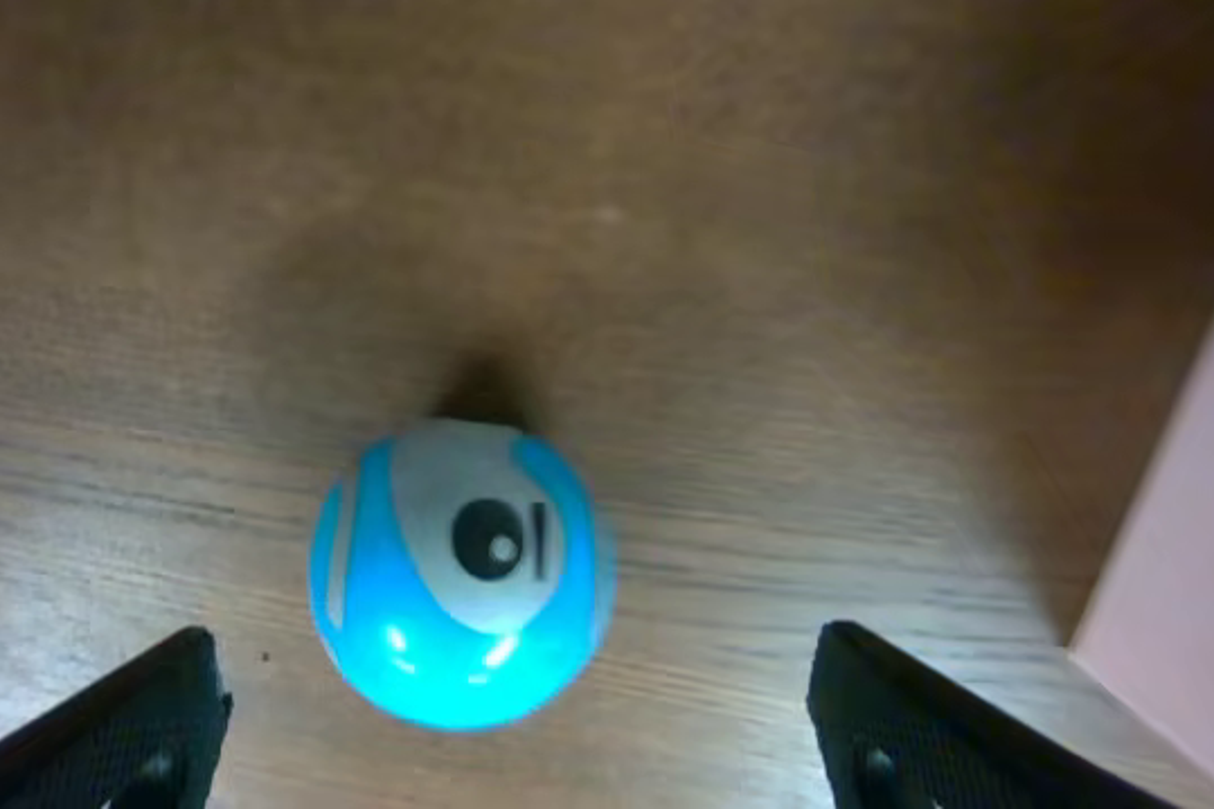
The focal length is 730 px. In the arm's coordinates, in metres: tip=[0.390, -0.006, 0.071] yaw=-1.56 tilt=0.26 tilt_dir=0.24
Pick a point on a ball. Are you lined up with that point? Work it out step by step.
Ball: pixel (460, 564)
Going straight down, the gripper lands at: (530, 575)
Gap right in the image ~ -0.011 m
Gap up in the image ~ 0.002 m
Image right, in the arm's axes = (cos(yaw), sin(yaw)) = (cos(-1.56), sin(-1.56)) = (0.011, -1.000)
Image up, in the arm's axes = (-sin(yaw), cos(yaw)) = (1.000, 0.011)
Move = gap right * image right + gap up * image up = -0.011 * (0.011, -1.000) + 0.002 * (1.000, 0.011) = (0.002, 0.011) m
Goal = tip + move = (0.390, -0.006) + (0.002, 0.011) = (0.392, 0.005) m
Length of the move = sqrt(0.002**2 + 0.011**2) = 0.011 m
Lined up (within 0.02 m)? 0.011 < 0.02, so yes
